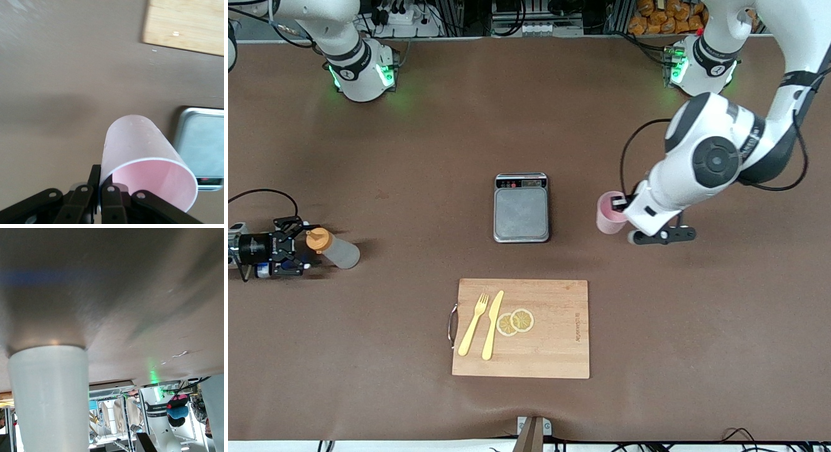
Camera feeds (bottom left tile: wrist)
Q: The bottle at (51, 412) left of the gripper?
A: Yes
